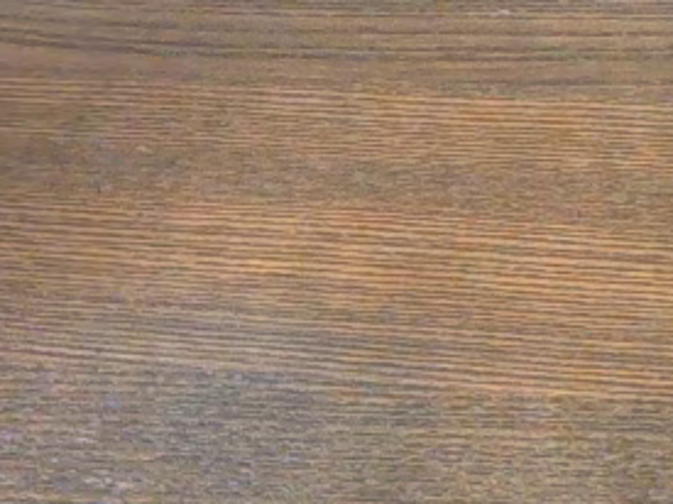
- If you stretched a string from pixel 576,336 straight to pixel 69,206, how long would it be? No need to be exact.
- 6 inches
- So how far away from us is pixel 77,360 in this picture? No need to be exact.
- 9 inches
- Work out how far pixel 331,285 is from pixel 441,77. No need to be exact.
- 3 inches
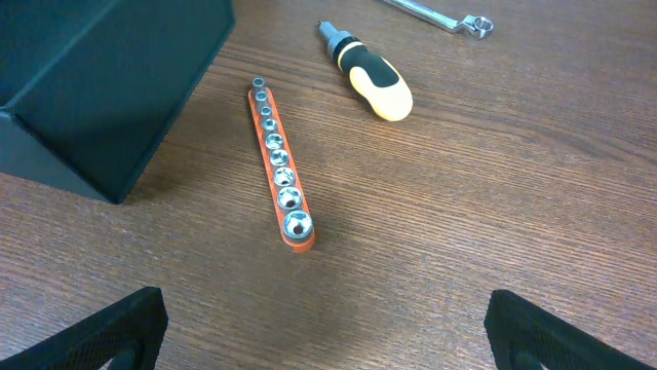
- If you stretched a string from pixel 348,194 straight to pixel 477,352, how long would it be? No need to be exact.
- 4 inches
- So how far away from us is pixel 230,114 in this picture? No need to be exact.
- 9 inches
- Work out how far pixel 230,114 is from pixel 573,262. No need to be exact.
- 9 inches
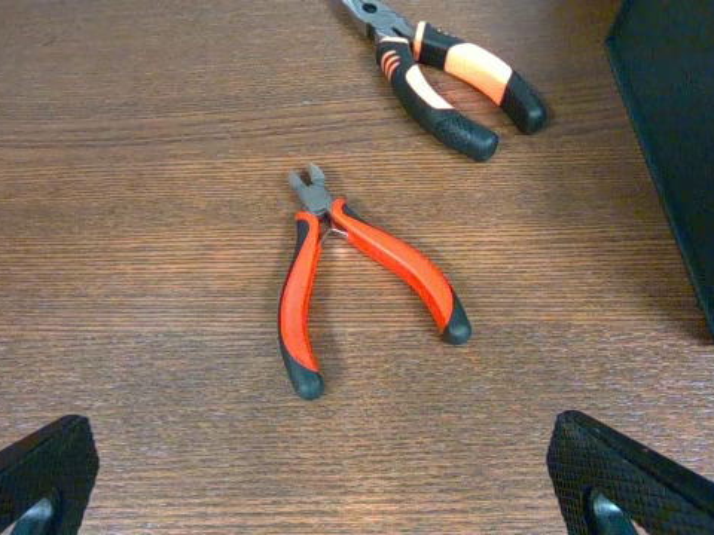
- If you stretched a string from pixel 674,358 straight to pixel 442,183, how long would it be? No need to be exact.
- 5 inches
- So how far away from us is pixel 146,464 in this picture? No need to be exact.
- 7 inches
- Work out how far pixel 527,37 is from pixel 478,46. No need to be exact.
- 2 inches
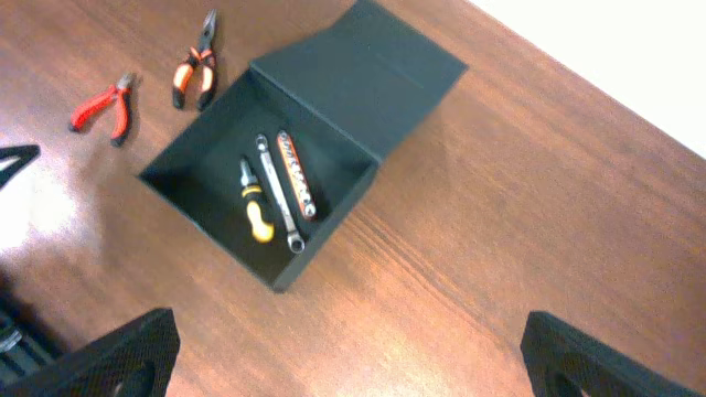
- If you stretched a string from pixel 622,186 straight to pixel 132,147, how long would it be? No need to be exact.
- 27 inches
- So how far away from us is pixel 622,186 in this picture? No need to be exact.
- 20 inches
- Work out how far pixel 81,253 is from pixel 225,100. No need to be exact.
- 10 inches
